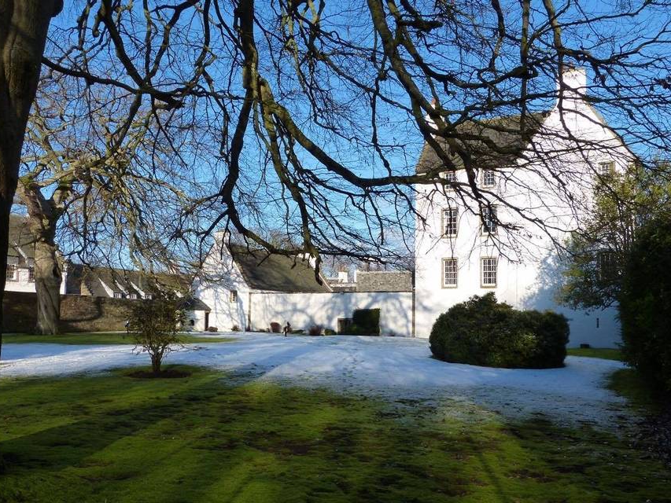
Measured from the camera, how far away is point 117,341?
23.8m

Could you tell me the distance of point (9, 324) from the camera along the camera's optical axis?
2800 centimetres

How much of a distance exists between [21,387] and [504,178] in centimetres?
883

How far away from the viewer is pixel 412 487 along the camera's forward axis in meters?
4.81

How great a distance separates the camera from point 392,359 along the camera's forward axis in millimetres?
16258

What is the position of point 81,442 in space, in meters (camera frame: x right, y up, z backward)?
(-2.59, -1.96, -5.78)

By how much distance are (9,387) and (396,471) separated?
787 cm

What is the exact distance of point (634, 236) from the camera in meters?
9.94

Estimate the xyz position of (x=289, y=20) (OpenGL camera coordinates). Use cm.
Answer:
(-61, 305, -756)

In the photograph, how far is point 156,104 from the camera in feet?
29.8

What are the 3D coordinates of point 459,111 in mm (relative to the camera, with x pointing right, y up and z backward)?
(1195, 1353, -5593)

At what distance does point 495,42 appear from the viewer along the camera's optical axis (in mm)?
6683

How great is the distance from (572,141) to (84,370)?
11316mm

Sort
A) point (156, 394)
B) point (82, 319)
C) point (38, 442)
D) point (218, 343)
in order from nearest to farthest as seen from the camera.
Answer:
point (38, 442), point (156, 394), point (218, 343), point (82, 319)

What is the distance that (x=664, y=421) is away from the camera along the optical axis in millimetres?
7906

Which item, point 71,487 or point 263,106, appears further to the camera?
point 263,106

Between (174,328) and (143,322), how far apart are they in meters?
0.69

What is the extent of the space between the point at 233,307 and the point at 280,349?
77.6 feet

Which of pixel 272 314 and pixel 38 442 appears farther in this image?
pixel 272 314

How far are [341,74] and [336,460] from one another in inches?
182

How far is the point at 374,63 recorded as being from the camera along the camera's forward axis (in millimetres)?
6798

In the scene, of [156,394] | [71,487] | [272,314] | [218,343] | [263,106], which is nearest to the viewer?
[71,487]

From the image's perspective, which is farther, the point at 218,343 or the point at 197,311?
the point at 197,311
